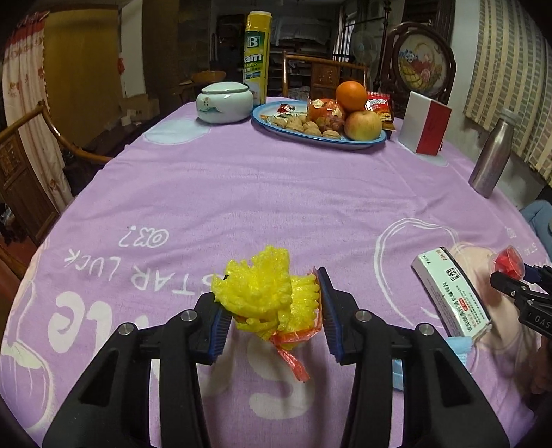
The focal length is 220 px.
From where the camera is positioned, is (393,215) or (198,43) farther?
(198,43)

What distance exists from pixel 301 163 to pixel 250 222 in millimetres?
146

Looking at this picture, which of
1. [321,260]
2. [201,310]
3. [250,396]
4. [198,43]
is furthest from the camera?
[198,43]

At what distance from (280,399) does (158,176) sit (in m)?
0.299

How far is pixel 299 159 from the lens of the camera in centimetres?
32.6

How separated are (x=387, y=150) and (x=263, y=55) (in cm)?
37.4

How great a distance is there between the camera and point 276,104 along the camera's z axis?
527mm

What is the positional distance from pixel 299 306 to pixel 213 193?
0.637 feet

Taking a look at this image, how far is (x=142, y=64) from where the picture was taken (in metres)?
1.421

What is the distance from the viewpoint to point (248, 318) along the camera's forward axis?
8.8cm

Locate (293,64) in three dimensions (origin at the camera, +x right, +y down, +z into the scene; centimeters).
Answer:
(34.9, -320.7, 349.2)

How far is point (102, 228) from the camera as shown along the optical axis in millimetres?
195

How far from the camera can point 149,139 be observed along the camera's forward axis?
0.368 m

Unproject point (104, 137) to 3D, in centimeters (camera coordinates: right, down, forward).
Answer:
(-152.1, -75.4, 136.0)

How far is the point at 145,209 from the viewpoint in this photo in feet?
0.734

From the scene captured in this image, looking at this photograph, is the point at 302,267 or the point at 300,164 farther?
the point at 300,164

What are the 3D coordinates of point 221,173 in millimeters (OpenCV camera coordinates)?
(-75, -70, 286)

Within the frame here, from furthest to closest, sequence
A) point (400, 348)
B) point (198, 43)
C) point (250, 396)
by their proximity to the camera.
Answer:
point (198, 43) > point (250, 396) > point (400, 348)

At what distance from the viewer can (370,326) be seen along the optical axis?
6.8cm

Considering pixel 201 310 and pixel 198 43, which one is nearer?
pixel 201 310

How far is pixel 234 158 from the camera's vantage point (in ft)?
1.046

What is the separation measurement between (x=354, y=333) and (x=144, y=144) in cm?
44.5

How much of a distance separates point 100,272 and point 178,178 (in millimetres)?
166
